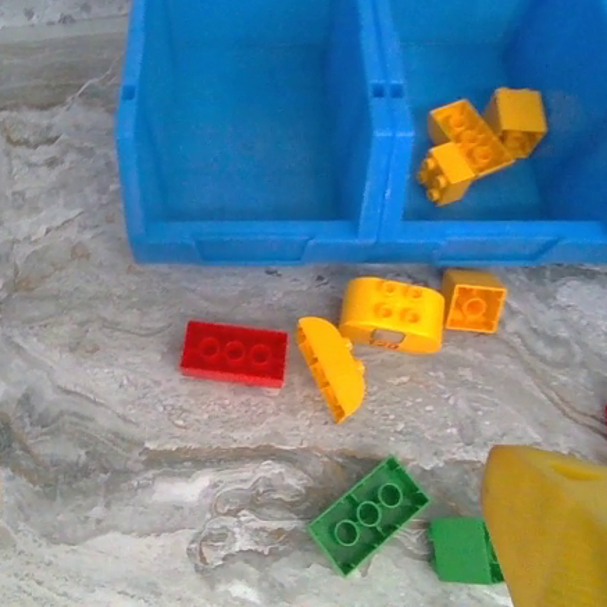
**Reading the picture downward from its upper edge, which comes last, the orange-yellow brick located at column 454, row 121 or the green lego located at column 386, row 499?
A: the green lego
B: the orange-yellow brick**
A: the green lego

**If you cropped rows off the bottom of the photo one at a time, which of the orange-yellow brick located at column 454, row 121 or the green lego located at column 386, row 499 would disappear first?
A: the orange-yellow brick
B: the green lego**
B: the green lego

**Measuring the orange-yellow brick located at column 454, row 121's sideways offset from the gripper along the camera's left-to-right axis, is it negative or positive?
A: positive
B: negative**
A: positive

